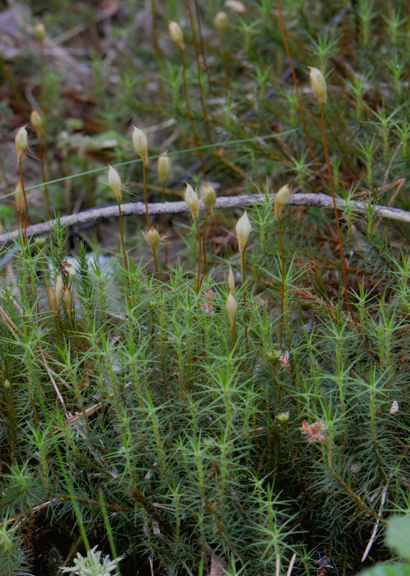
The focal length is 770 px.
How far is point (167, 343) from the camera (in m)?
0.176
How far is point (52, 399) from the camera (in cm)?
17.9
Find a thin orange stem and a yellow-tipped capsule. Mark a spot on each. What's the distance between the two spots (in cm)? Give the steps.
Thin orange stem: at (338, 228), depth ≈ 18.9 cm
Yellow-tipped capsule: at (242, 231), depth ≈ 17.1 cm
Difference in the image plane ≈ 2.4 cm
Depth difference = 18.9 − 17.1 = 1.8 cm
Distance = √(difference in the image plane² + depth difference²) = √(2.4² + 1.8²) = 3.0 cm
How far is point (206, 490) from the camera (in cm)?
15.9
